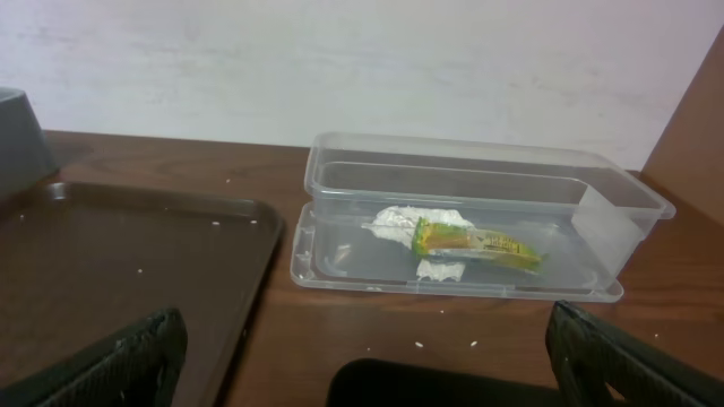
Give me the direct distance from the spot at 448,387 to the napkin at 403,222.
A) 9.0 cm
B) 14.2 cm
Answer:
B
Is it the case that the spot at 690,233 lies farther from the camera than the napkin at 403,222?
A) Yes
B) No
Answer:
A
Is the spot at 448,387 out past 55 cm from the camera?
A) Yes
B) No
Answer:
B
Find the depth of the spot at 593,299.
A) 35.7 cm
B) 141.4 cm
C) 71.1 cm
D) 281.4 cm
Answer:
A
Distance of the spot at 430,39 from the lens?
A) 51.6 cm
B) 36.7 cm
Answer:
A
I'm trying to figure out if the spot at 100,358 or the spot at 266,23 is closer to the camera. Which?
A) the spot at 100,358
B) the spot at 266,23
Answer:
A
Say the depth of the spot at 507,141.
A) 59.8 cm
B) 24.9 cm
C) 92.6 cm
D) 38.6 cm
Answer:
A
